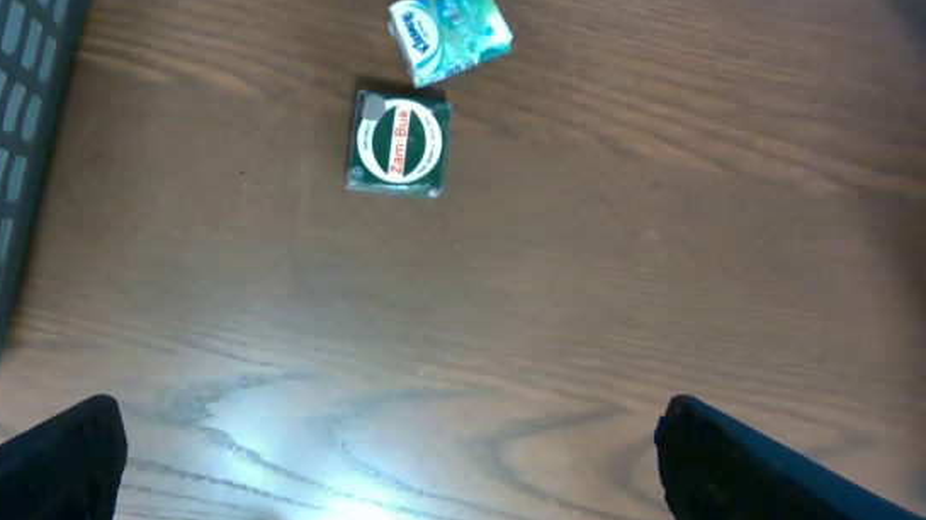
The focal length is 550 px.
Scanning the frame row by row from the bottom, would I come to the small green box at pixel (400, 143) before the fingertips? no
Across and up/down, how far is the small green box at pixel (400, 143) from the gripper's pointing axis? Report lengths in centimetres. right by 0.8 centimetres; down by 3.4 centimetres
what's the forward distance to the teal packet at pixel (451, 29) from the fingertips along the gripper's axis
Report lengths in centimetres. approximately 31.0 centimetres
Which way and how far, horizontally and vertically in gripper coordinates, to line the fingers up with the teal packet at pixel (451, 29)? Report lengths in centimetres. right by 4.1 centimetres; up by 3.4 centimetres
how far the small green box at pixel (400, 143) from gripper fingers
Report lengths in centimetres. approximately 28.3 centimetres
